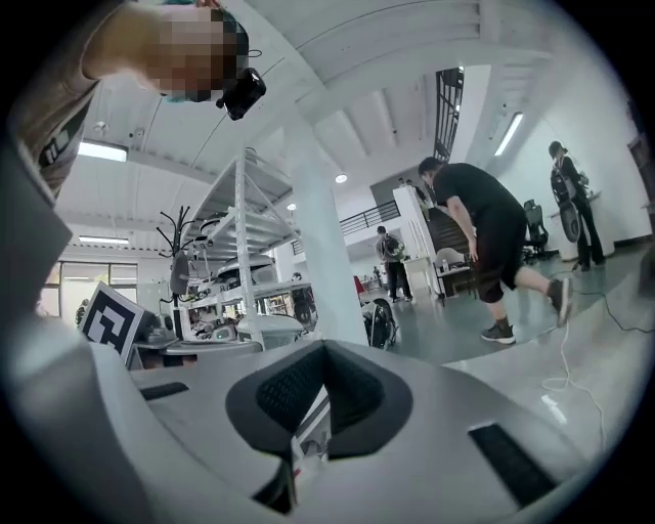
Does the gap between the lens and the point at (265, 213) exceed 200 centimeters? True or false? false
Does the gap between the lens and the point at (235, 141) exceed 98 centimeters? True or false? true
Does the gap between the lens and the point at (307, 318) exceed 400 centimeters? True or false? false
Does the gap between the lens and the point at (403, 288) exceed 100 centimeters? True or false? true
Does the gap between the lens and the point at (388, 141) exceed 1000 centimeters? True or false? false
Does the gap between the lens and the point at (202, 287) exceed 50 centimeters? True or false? true
